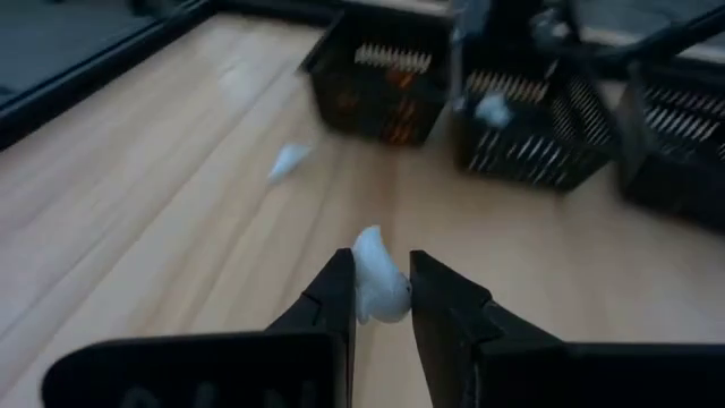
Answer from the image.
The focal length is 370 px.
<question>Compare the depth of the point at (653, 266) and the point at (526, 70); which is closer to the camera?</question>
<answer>the point at (653, 266)</answer>
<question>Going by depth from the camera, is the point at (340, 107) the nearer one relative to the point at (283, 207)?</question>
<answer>no</answer>
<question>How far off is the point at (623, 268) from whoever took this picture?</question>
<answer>227 mm</answer>
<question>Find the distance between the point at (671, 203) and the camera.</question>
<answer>255 mm</answer>
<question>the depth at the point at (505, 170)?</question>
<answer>268 mm</answer>
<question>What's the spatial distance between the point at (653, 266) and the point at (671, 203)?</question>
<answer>58 mm</answer>
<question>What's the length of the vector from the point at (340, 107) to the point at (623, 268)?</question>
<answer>219 mm</answer>
